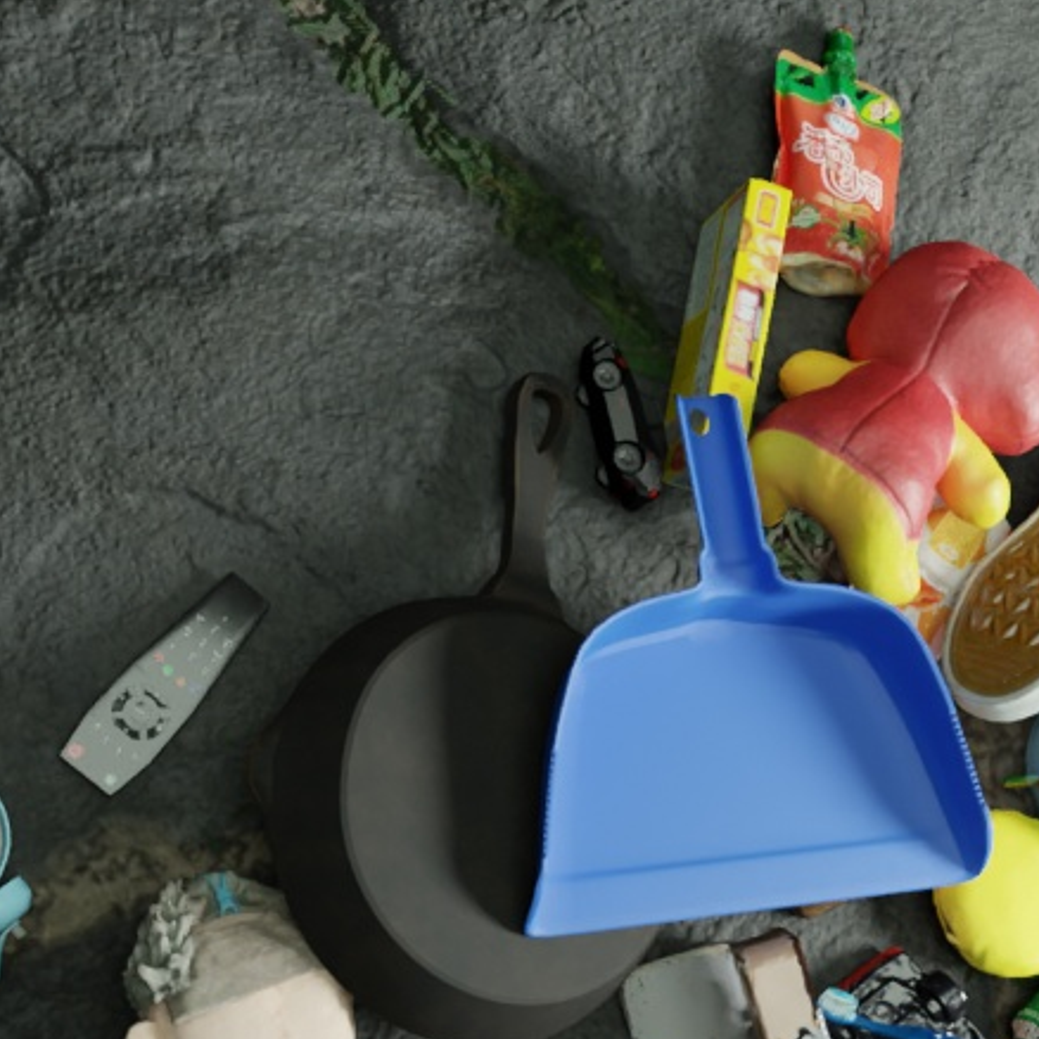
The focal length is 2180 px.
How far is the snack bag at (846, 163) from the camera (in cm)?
121.2
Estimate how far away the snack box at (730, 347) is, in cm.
115.4
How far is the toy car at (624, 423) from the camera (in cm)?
114.8
